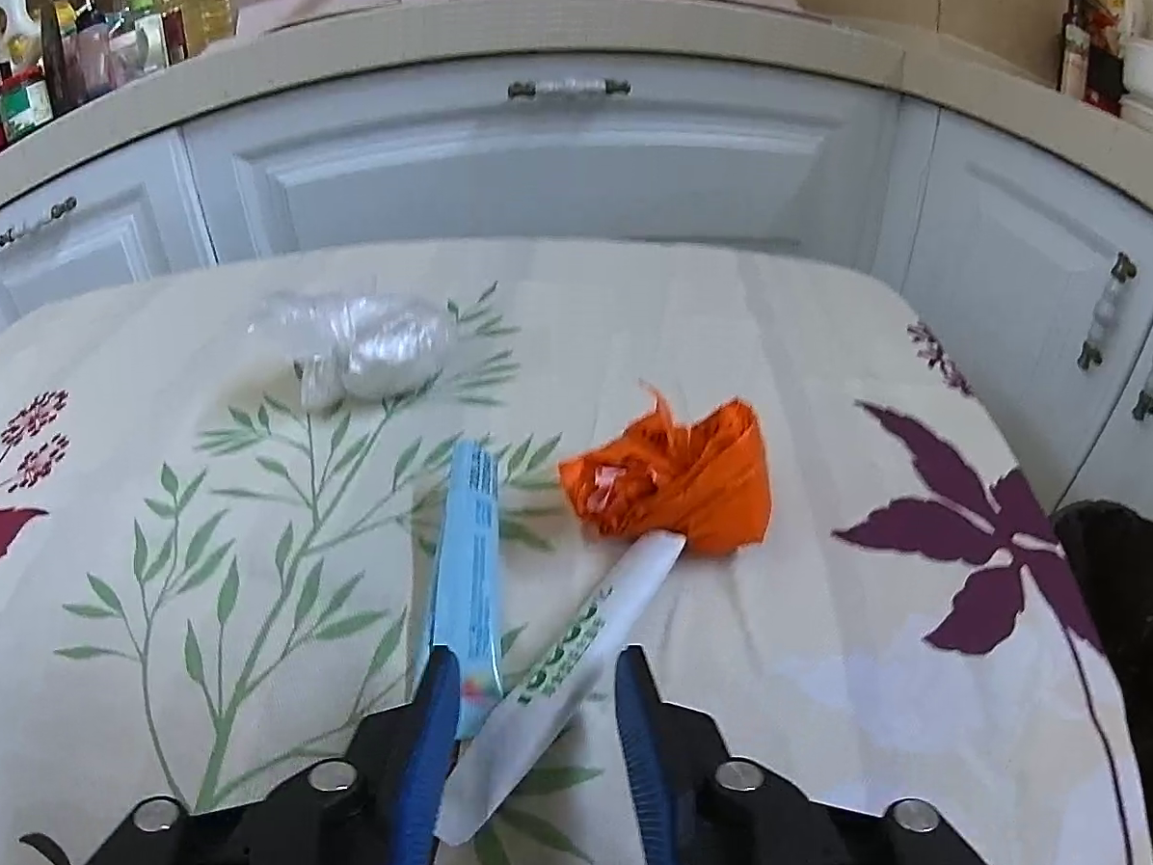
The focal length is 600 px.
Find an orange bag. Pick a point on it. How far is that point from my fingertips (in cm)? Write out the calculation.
Where the fingertips would meet: at (544, 682), depth ≈ 12.9 cm
Orange bag: at (689, 480), depth ≈ 15.2 cm
Forward = object depth − fingertip depth = 15.2 − 12.9 = 2.3 cm
Right of the fingertips ≈ 3.8 cm
Down from the fingertips ≈ -4.6 cm
Total distance = √(forward² + right² + down²) = √(2.3² + 3.8² + (-4.6)²) = 6.4 cm
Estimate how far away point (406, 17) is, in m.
0.39
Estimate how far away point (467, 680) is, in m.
0.14
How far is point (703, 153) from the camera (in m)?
0.54
